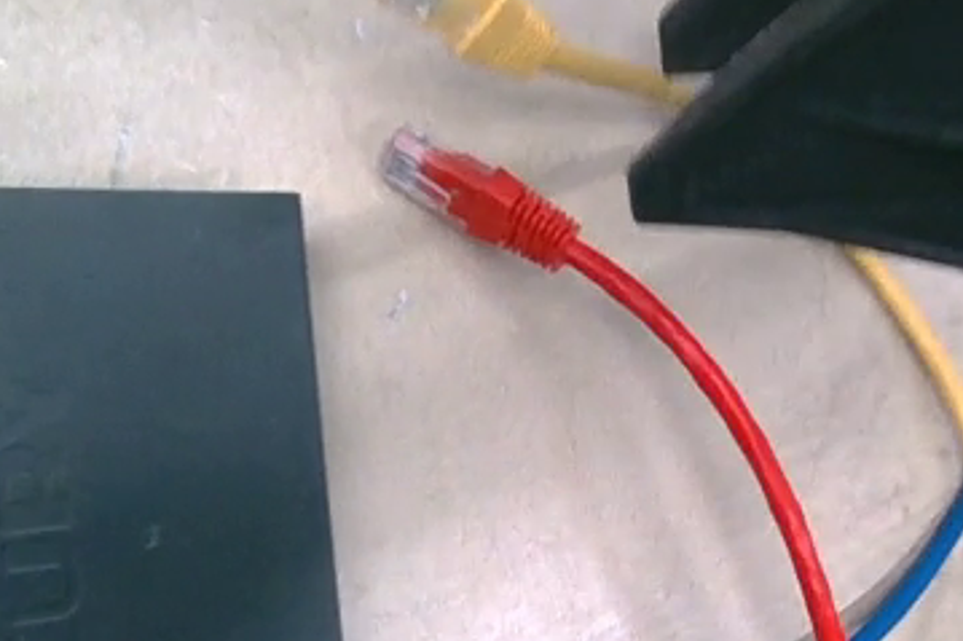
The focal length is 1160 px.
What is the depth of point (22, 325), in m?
0.190
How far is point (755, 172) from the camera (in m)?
0.198
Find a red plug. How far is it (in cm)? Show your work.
Location: (497, 210)
Edges: (381, 156), (572, 241)
Apparent span = sqrt((572 - 381)^2 + (241 - 156)^2) = 209 px
Real span ≈ 4.5 cm
Depth = focal length * real span / apparent span = 1160 * 4.5 / 209 = 25.0 cm
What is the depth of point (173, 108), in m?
0.225
